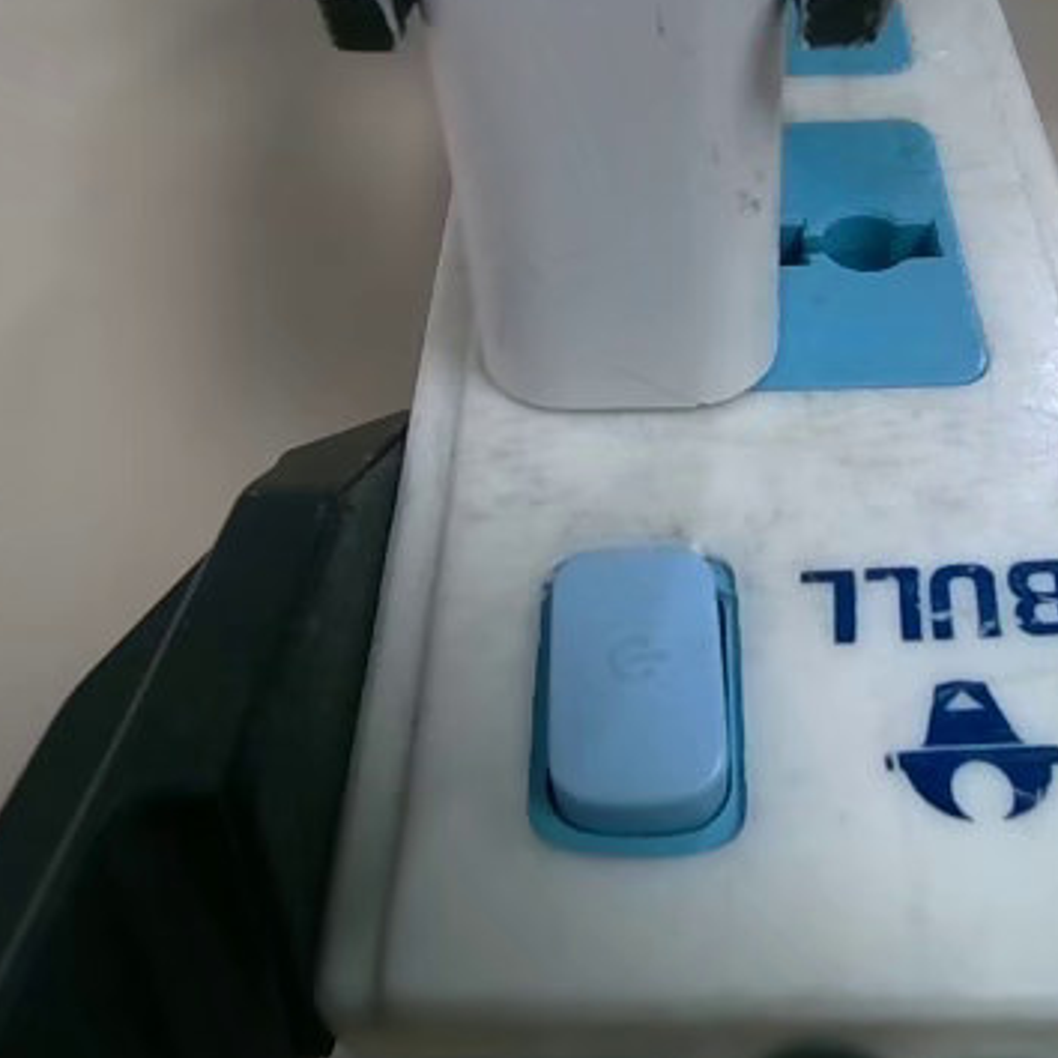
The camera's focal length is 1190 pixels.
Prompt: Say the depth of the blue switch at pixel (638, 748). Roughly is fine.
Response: 7 cm.

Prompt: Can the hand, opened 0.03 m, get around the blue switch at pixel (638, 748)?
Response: Yes.

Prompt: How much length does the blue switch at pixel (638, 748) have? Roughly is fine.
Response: 2 cm.

